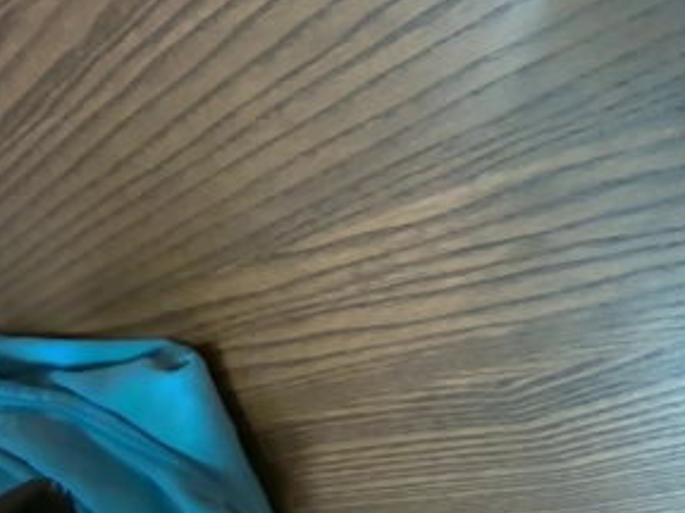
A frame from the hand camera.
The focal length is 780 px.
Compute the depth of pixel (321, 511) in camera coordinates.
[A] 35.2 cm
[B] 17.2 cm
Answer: [A] 35.2 cm
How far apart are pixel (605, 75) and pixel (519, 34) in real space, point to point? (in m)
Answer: 0.027 m
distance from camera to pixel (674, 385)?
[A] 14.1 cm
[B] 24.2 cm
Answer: [B] 24.2 cm
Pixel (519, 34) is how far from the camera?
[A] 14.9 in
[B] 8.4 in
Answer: [B] 8.4 in
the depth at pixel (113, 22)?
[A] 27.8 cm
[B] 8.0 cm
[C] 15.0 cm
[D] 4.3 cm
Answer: [A] 27.8 cm
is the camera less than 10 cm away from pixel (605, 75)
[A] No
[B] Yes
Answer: [A] No
